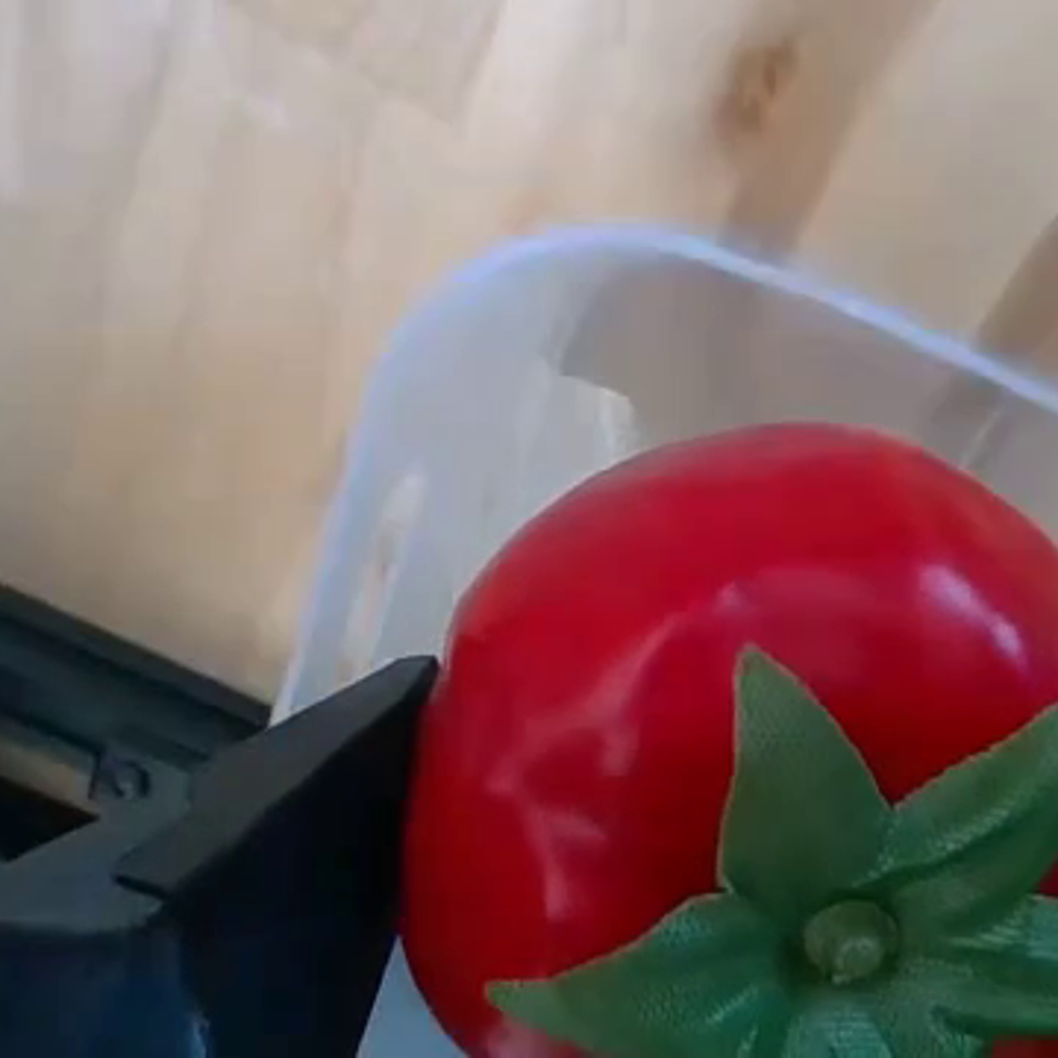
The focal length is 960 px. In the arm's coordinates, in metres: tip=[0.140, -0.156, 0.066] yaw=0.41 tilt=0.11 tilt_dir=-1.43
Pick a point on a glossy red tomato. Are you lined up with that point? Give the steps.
Glossy red tomato: pixel (774, 747)
Going straight down, the gripper lands at: (716, 461)
Error right in the image ≈ 0.000 m
Error up in the image ≈ 0.023 m, after correcting for the viewing angle (in raw pixels, the point is below the landing spot)
Image right, in the arm's axes = (cos(yaw), sin(yaw)) = (cos(0.41), sin(0.41)) = (0.917, 0.399)
Image up, in the arm's axes = (-sin(yaw), cos(yaw)) = (-0.399, 0.917)
Move = error right × image right + error up × image up = 0.000 × (0.917, 0.399) + 0.023 × (-0.399, 0.917) = (-0.009, 0.021) m
Goal = tip + move = (0.140, -0.156) + (-0.009, 0.021) = (0.131, -0.135) m
Distance to move = √((-0.009)² + 0.021²) = 0.023 m
Lined up (within 0.02 m)? 0.023 ≥ 0.02, so no
